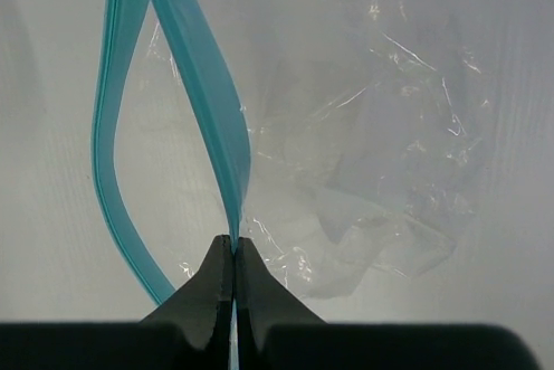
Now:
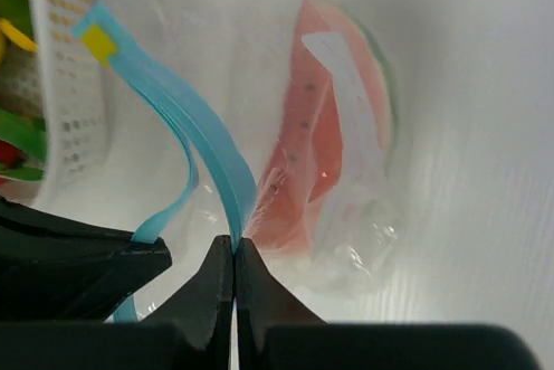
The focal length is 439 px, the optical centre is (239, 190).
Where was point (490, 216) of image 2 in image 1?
[419, 92]
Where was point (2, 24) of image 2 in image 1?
out of view
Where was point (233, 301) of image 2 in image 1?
on the gripper
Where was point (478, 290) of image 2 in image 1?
[420, 175]
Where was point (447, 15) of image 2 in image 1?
out of view
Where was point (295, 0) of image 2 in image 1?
out of view
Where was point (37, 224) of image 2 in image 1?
moved
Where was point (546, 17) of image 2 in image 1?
out of view
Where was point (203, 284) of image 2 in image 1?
on the gripper
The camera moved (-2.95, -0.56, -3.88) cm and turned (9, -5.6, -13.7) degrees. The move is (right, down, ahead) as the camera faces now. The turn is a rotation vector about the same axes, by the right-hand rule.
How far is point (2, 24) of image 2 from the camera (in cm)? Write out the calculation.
Match in image 1: out of view, so can't triangulate
Depth by eye ≈ 30.3 cm
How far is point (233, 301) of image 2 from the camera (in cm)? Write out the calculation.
Match in image 1: it moves with the camera, so can't triangulate
Depth by eye ≈ 9.4 cm
